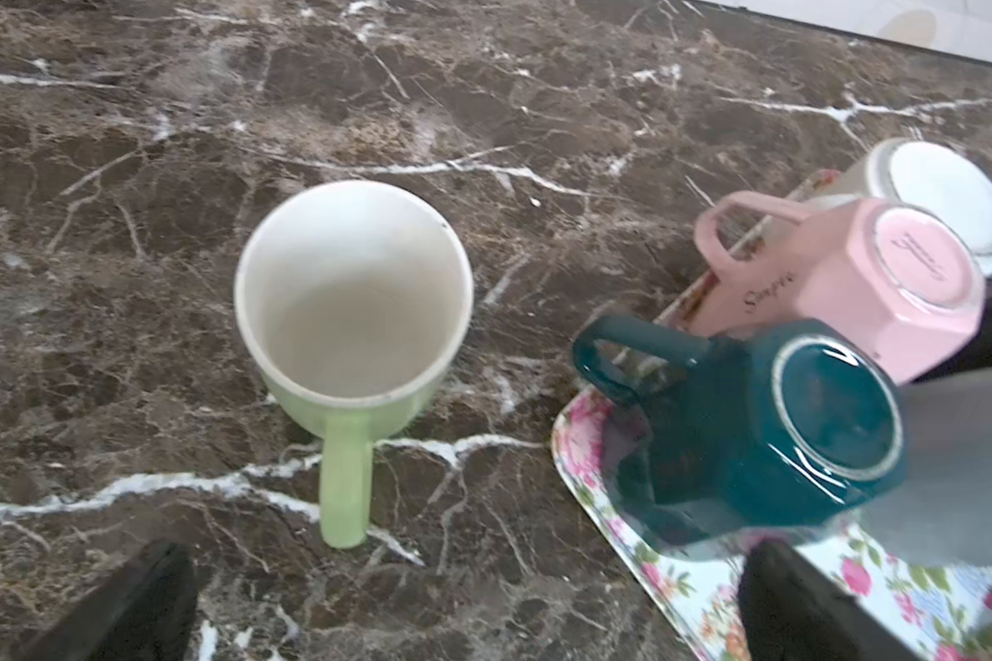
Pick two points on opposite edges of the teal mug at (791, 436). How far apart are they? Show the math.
Real size ≈ 11.8 cm
Edge pixels: (605, 436), (903, 436)
Size in the image = 903 − 605 = 298 px
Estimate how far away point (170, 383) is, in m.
0.272
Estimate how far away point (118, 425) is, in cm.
26.0
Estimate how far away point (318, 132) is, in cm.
35.4
